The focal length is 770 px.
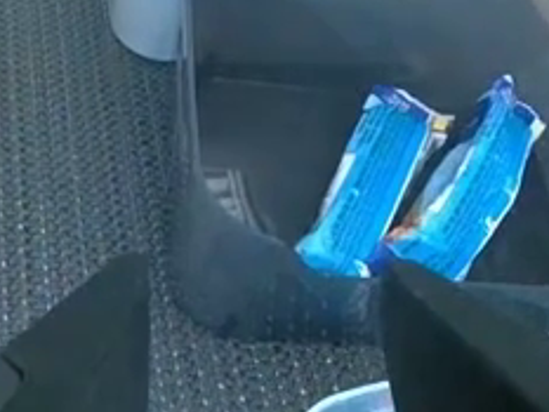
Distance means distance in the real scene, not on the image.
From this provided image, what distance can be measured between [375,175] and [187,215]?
3.70 inches

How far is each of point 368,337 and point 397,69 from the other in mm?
137

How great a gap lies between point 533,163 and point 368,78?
8.5 centimetres

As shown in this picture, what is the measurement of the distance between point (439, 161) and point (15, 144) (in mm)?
181

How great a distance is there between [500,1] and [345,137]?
0.09 meters

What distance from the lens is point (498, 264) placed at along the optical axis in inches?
13.24

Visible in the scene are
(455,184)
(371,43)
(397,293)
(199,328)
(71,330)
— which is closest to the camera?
(71,330)

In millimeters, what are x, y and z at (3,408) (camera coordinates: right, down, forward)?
(-23, 17, 63)

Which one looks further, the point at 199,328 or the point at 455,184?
the point at 455,184

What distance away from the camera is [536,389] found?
0.07 metres

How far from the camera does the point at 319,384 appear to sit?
284mm

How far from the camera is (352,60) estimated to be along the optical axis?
13.96 inches

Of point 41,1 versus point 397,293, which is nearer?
point 397,293

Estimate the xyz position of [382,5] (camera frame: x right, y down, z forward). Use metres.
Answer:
(0.046, -0.087, 0.331)

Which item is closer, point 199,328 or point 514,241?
point 199,328

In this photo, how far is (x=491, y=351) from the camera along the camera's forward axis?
0.08 meters

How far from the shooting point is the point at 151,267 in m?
0.29

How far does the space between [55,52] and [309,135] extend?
4.75 inches

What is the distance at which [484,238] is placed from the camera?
30.8 cm

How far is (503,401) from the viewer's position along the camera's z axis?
0.07m

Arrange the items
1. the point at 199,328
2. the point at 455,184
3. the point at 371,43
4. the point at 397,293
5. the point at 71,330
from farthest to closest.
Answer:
the point at 371,43, the point at 455,184, the point at 199,328, the point at 397,293, the point at 71,330

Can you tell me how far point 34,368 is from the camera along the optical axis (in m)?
0.07

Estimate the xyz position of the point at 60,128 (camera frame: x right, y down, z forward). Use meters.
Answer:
(-0.090, -0.033, 0.314)
